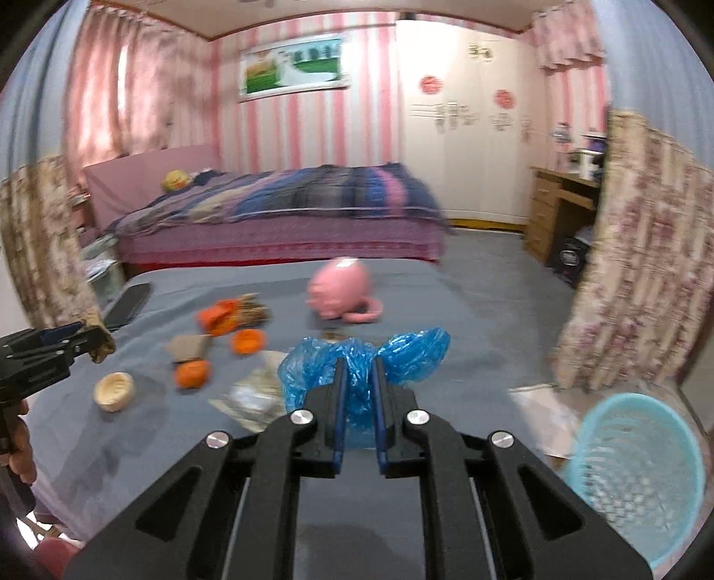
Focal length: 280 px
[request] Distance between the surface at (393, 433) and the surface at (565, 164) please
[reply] 2.669 metres.
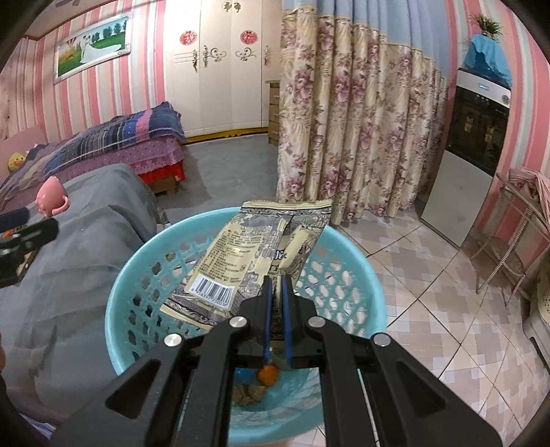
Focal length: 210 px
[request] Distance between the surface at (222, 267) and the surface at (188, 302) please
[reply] 0.036 metres.
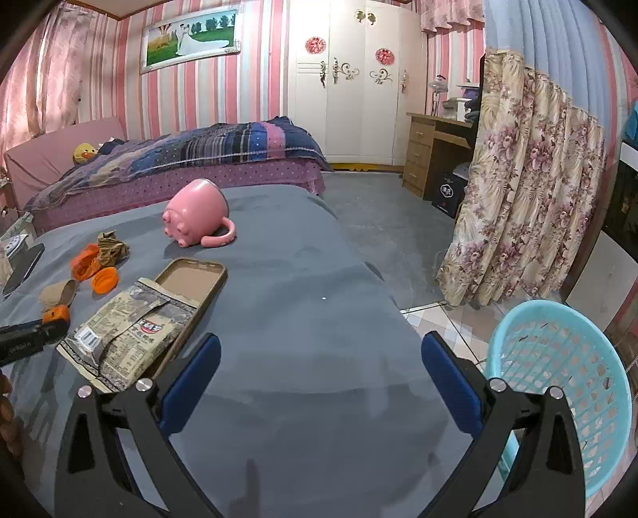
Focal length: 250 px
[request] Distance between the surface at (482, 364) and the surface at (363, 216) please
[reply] 1.166 metres.
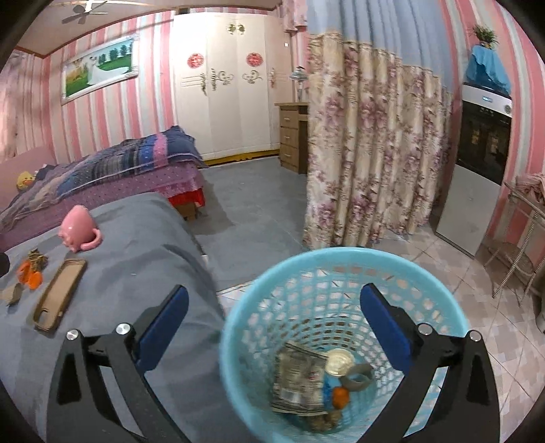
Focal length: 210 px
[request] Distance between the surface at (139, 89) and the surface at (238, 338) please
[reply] 3.304 metres.
